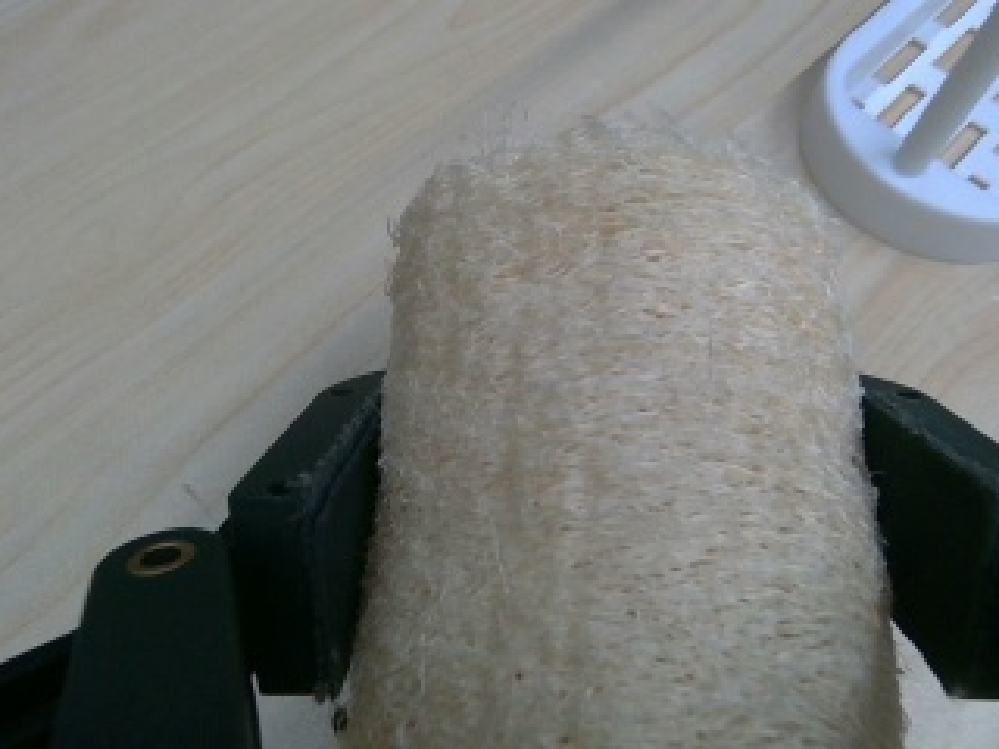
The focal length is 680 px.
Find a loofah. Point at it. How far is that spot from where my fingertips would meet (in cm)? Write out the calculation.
Where the fingertips would meet: pixel (613, 419), depth ~ 11.4 cm
Loofah: pixel (619, 454), depth ~ 5.4 cm
Forward = object depth - fingertip depth = 5.4 - 11.4 = -6.0 cm
Right of the fingertips ~ -0.4 cm
Down from the fingertips ~ -0.1 cm
Total distance = sqrt(forward**2 + right**2 + down**2) = sqrt((-6.0)**2 + (-0.4)**2 + (-0.1)**2) = 6.0 cm
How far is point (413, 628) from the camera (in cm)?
5.5
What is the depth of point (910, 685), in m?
0.101
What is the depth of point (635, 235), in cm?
6.1
